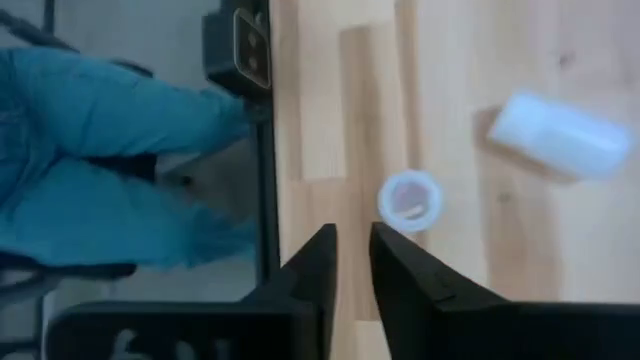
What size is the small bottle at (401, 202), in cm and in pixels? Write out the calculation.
True span: about 3.2 cm
Endpoints: (377, 202), (441, 202)
Span in the image = 441 - 377 = 64 px
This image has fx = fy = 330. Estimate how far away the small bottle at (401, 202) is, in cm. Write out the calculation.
Depth = focal length * true span / span in the image = 330 * 3.2 / 64 = 16.5 cm
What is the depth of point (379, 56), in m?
0.238
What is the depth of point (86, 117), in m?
0.591
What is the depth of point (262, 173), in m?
0.261
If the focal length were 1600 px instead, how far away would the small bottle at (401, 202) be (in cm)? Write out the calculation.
Depth = focal length * true span / span in the image = 1600 * 3.2 / 64 = 80.0 cm
